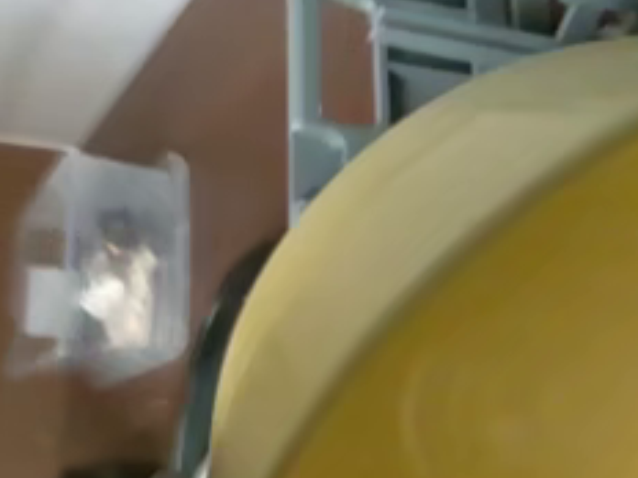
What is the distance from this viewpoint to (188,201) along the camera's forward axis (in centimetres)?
78.8

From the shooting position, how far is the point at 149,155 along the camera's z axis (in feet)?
3.00

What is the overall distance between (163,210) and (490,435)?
0.71 metres

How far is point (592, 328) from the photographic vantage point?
0.14 meters

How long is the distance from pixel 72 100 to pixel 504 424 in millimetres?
1039

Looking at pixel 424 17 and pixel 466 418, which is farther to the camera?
pixel 424 17

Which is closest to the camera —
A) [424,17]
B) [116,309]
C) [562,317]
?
[562,317]

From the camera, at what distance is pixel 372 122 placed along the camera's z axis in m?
0.37

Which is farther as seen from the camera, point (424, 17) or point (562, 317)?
point (424, 17)

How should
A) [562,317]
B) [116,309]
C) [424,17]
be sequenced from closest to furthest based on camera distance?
[562,317] → [424,17] → [116,309]

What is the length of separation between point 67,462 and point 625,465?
109.2 centimetres

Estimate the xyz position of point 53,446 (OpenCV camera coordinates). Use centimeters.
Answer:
(-36.4, 28.5, 120.2)

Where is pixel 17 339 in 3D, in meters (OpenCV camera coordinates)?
(-0.351, 0.118, 1.013)

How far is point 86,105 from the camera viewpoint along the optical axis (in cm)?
112.2

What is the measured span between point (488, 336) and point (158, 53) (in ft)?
2.79

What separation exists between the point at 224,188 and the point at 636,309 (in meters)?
0.59

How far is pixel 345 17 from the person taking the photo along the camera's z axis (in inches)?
14.81

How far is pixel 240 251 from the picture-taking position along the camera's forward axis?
2.196 ft

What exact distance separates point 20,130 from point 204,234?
579 millimetres

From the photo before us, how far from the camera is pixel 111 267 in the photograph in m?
0.84

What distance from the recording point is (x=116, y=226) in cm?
82.6

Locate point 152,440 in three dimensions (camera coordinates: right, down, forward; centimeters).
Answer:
(-15.5, 18.7, 82.4)
